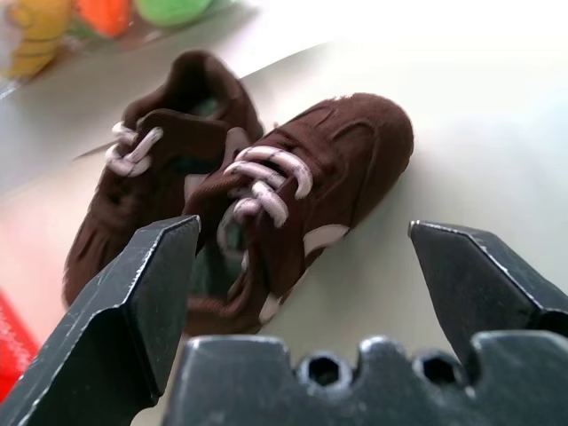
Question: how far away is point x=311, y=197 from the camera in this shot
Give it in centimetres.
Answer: 14.9

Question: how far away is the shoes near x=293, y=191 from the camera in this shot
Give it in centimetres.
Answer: 14.1

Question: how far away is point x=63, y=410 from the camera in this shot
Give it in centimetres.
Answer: 5.0

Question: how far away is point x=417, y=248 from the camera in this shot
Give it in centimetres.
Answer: 10.2

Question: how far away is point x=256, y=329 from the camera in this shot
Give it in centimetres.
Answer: 16.1

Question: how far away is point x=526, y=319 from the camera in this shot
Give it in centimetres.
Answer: 6.3

